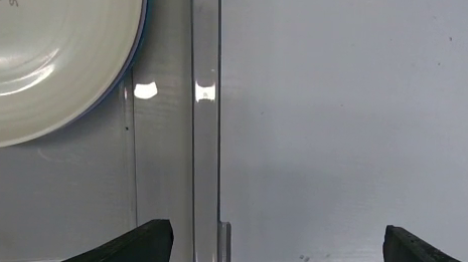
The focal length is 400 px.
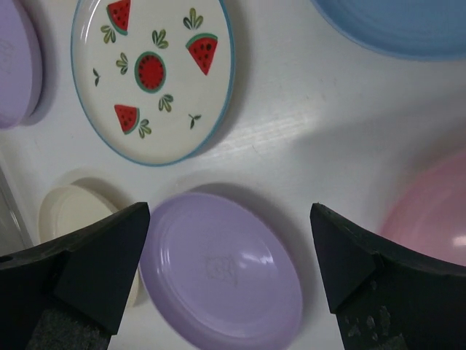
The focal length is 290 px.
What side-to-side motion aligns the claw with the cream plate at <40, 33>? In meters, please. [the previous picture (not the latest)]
About 0.161 metres to the left, I think.
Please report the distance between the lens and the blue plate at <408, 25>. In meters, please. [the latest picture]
Around 0.191 metres.
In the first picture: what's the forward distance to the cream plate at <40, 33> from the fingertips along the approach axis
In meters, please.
It's 0.160 metres.
